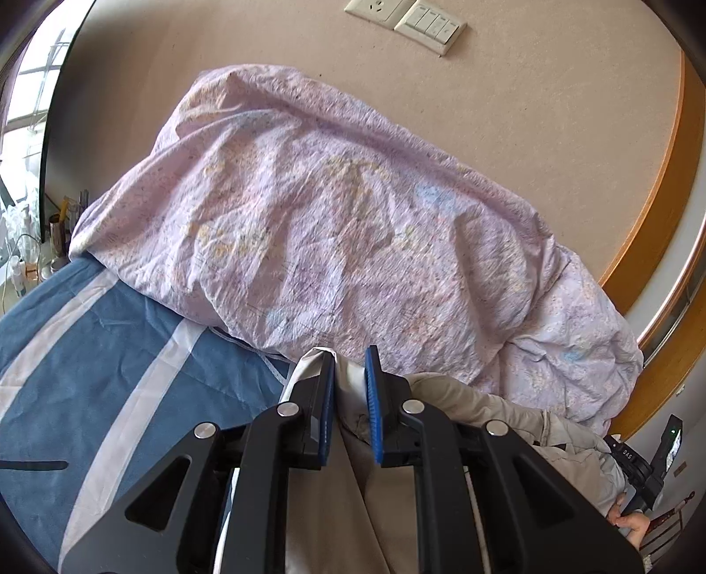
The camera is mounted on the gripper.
What distance is pixel <265, 190> from the camera at? Report lengths in inches. Return JSON.
=> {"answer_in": 9.4}
Going by depth from the camera, is pixel <178, 210> the nearer one relative to pixel <428, 155>? Return JSON.
=> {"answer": true}
Checking: how far is pixel <219, 217> from my camera right now? Report lengths in inches. Return JSON.
=> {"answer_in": 9.3}
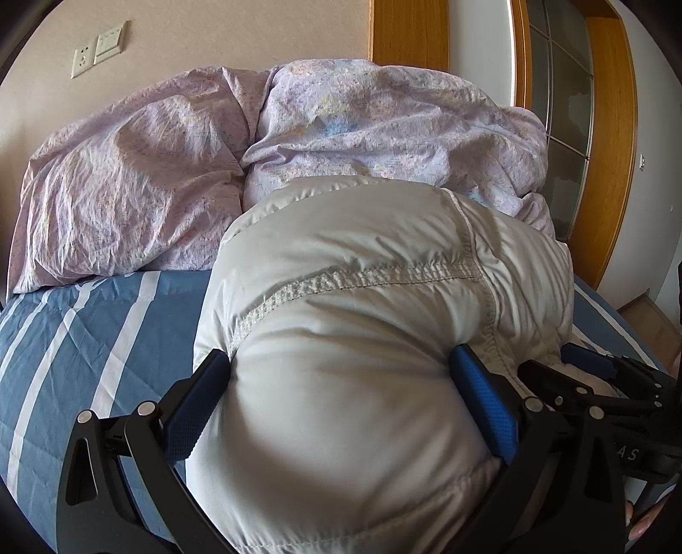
What distance is pixel <313, 148> from the camera at? Report lengths in inches. Return JSON.
=> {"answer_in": 12.5}
Going by depth from the camera, is pixel <534, 349> the nearer one relative to pixel <446, 400>? Return JSON.
=> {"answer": false}
Checking: how far is pixel <351, 500> from my camera right now? Report lengths in inches. Return JSON.
=> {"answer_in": 2.5}
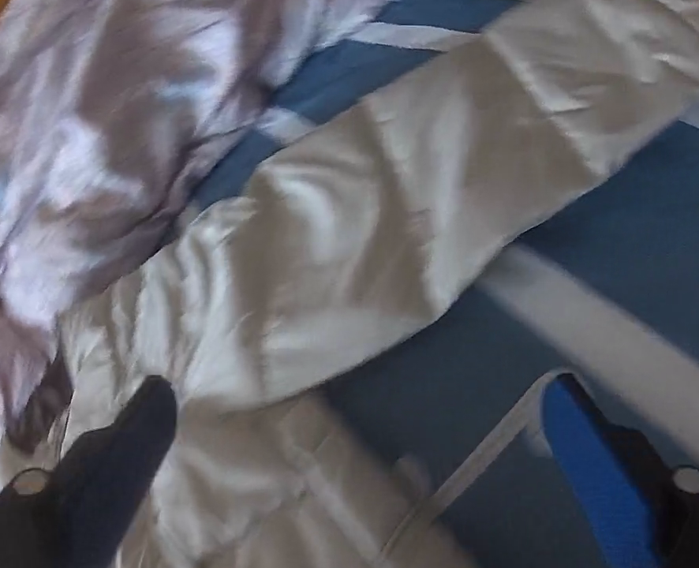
What distance is pixel <666, 214> from the camera at? Report lengths in inches. Return JSON.
=> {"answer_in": 7.4}
Going by depth from the camera, is pixel <46, 196> the nearer one relative to pixel <639, 203>? Return JSON.
=> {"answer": false}
Checking: how far is pixel <534, 168> from my camera right now? Report lengths in inches. Return JSON.
=> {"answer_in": 8.6}
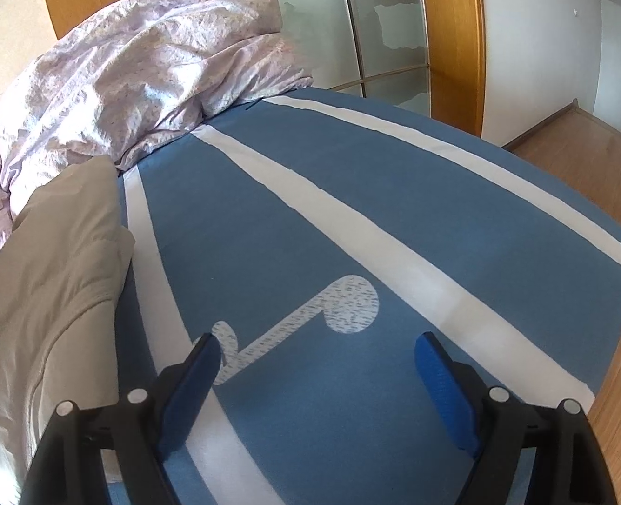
What distance is pixel <229, 298> from the camera at? Report lengths in inches. Return JSON.
=> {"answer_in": 6.4}
Going by depth from the camera, is pixel <248, 308> the nearer one relative to pixel <275, 139>? Return JSON.
=> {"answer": true}
Checking: how far is pixel <310, 151> from my camera right now? Report lengths in inches. Return JSON.
=> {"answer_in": 10.4}
